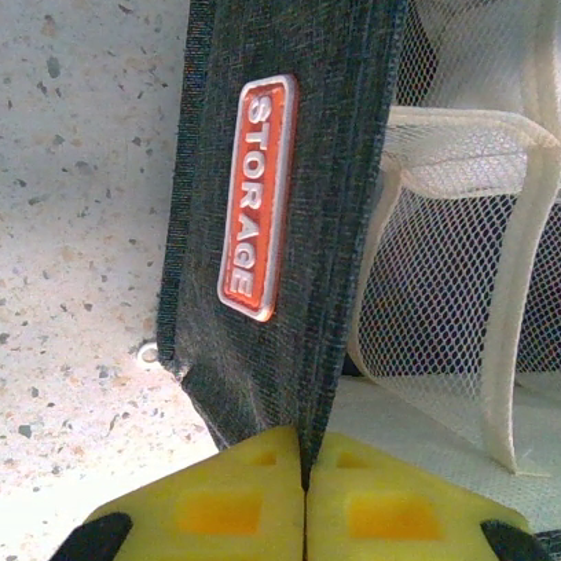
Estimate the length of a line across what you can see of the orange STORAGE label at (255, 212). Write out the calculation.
True span: about 4.6 cm
Endpoints: (244, 312), (271, 77)
Apparent span = sqrt((271 - 244)^2 + (312 - 77)^2) = 237 px
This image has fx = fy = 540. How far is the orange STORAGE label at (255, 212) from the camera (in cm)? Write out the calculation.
Distance from the camera = focal length * true span / apparent span = 540 * 4.6 / 237 = 10.5 cm
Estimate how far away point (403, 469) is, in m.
0.074
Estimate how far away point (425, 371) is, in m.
0.170
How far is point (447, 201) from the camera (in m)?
0.176
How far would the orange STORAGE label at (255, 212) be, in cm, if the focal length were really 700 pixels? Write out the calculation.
Distance from the camera = focal length * true span / apparent span = 700 * 4.6 / 237 = 13.6 cm
